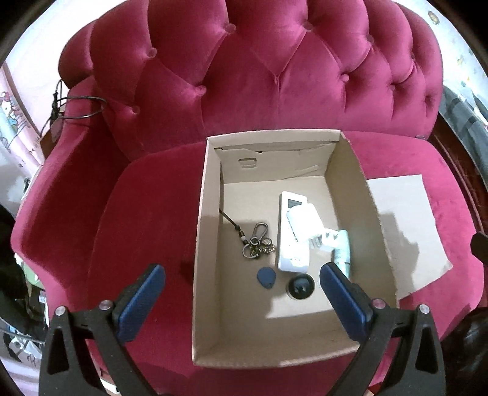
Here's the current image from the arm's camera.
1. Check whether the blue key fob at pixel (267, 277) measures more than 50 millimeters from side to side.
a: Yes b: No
b
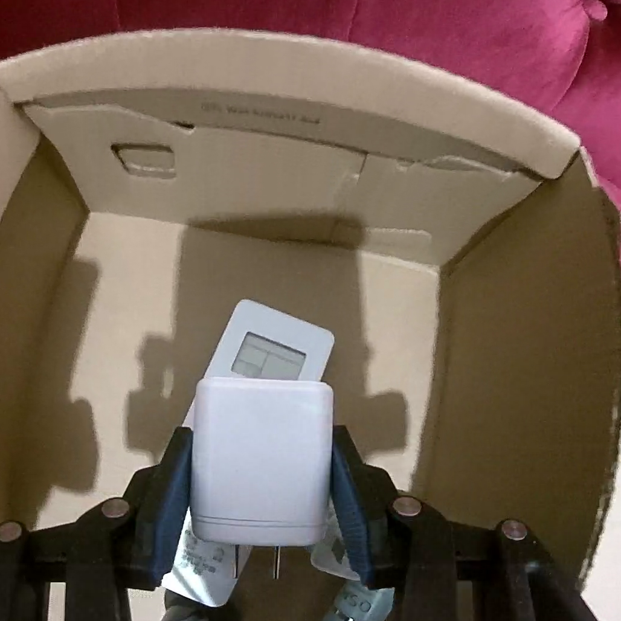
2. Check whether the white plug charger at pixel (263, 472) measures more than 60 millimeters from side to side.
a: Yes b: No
b
